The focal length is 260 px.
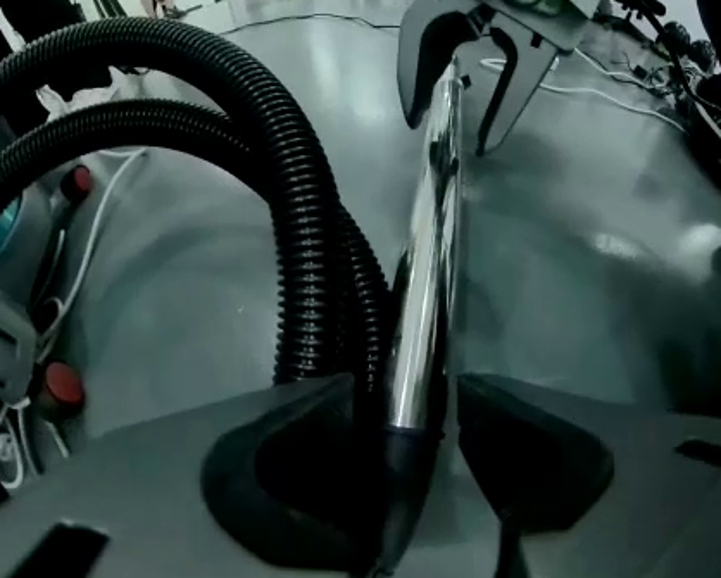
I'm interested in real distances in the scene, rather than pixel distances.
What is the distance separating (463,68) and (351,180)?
0.395 meters

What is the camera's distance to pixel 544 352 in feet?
0.524

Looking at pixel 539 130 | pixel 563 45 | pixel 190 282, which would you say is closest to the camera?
pixel 563 45

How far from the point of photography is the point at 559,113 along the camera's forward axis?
0.290 m

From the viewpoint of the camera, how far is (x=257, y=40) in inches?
21.38

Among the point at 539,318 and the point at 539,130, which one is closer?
the point at 539,318

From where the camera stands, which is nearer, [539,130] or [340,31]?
[539,130]

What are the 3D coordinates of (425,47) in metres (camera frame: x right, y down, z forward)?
(0.042, -0.180, 0.141)

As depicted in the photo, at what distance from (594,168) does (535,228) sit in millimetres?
171

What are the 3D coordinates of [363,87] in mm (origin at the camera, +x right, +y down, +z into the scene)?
(-6, -315, 339)

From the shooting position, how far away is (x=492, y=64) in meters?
0.372

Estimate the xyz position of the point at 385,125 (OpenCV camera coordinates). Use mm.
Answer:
(26, -204, 286)

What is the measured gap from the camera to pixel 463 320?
180 millimetres

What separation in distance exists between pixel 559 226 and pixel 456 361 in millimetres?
169

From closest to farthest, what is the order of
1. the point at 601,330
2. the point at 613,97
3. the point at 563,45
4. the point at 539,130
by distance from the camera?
the point at 563,45 → the point at 601,330 → the point at 539,130 → the point at 613,97

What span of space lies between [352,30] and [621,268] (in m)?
0.821

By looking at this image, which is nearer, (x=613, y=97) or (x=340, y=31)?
(x=613, y=97)

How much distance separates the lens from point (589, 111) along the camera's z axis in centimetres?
29.6

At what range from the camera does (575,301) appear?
0.171 m

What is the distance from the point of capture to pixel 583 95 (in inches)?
12.73

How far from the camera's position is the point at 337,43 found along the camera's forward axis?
0.457 metres

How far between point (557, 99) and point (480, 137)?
1.215ft

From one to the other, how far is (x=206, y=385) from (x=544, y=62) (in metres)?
0.328
